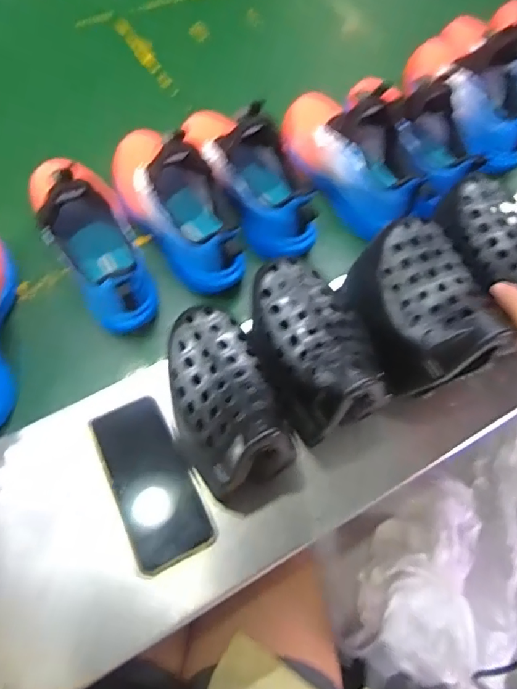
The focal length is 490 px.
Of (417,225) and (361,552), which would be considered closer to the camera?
(417,225)

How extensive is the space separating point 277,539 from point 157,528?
0.12m

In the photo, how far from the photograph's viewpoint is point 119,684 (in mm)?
557

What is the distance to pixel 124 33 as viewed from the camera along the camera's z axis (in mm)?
798

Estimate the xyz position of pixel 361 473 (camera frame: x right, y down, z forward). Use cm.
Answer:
(10.7, 13.3, 51.5)

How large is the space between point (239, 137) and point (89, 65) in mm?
495

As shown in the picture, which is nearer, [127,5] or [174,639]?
[174,639]

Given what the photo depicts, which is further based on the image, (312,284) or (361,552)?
(361,552)

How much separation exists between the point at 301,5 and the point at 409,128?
44.1cm

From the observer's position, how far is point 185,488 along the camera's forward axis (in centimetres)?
48.6

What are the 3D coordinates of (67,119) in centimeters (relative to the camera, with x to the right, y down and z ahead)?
(-34.5, -40.7, 87.4)

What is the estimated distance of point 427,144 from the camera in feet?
2.22

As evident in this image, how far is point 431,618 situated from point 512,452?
0.45 metres

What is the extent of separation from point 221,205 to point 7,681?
51.0 centimetres

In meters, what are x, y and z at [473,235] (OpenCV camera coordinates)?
(0.203, -0.103, 0.455)

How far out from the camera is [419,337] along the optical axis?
1.399 feet

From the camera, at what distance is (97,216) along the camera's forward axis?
580mm

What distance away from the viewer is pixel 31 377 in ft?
1.89

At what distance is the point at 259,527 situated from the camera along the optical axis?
1.679 feet

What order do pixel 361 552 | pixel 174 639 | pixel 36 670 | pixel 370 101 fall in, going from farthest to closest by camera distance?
1. pixel 361 552
2. pixel 174 639
3. pixel 370 101
4. pixel 36 670

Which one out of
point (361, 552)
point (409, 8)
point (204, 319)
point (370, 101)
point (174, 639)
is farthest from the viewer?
point (409, 8)

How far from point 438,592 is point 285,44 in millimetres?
887

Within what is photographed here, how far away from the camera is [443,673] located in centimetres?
53.1
